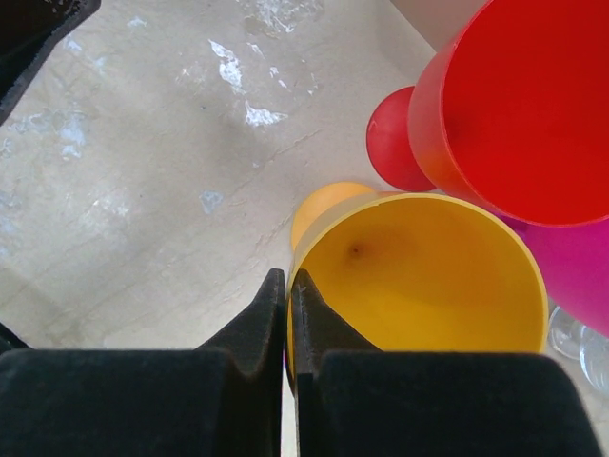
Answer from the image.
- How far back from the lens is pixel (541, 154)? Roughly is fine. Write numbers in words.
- Eighteen centimetres.
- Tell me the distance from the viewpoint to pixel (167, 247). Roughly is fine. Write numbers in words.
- Thirty centimetres.
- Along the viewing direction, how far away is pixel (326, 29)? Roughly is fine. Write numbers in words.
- Twenty-nine centimetres.
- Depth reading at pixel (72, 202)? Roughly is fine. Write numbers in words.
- Thirty centimetres.
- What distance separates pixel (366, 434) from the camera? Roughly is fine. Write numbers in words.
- Three centimetres.
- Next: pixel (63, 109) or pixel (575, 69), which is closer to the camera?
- Pixel (575, 69).
